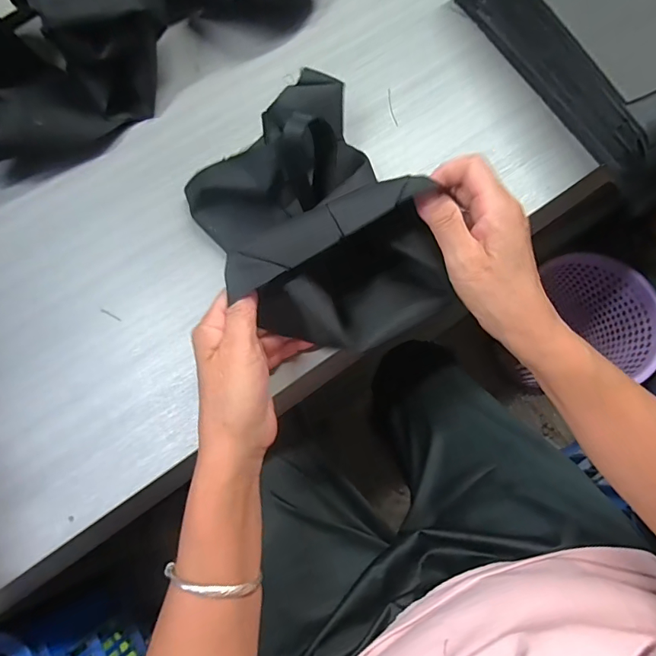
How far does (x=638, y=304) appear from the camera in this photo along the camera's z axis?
86.5cm

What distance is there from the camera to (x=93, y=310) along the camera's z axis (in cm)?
38.1

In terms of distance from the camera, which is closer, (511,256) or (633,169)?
(511,256)

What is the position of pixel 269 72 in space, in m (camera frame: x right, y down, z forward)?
(-0.059, -0.255, 0.439)

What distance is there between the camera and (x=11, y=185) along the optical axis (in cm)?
41.8

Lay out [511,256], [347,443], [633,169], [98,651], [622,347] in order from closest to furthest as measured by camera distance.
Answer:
[511,256], [633,169], [98,651], [622,347], [347,443]

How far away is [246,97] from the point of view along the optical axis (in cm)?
43.2

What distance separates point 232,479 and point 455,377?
0.37 m

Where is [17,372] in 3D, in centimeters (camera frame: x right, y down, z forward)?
(-26.1, 3.7, 36.8)

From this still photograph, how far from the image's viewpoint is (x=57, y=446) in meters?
0.35

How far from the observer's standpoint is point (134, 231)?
0.40 meters

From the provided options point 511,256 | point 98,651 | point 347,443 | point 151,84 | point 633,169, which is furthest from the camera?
point 347,443

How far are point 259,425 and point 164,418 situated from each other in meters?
0.11

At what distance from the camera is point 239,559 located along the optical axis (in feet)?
0.95

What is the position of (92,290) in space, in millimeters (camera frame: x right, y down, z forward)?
(-208, -33, 387)

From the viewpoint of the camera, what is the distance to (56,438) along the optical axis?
0.35 m

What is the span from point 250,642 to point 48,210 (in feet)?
1.32

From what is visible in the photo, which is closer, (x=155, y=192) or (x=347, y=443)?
(x=155, y=192)

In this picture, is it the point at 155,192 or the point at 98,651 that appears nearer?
the point at 155,192

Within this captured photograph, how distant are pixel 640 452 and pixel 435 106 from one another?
1.147 ft

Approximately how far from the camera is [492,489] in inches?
18.09

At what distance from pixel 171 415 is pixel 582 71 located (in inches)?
17.53

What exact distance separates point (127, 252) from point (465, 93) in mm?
358
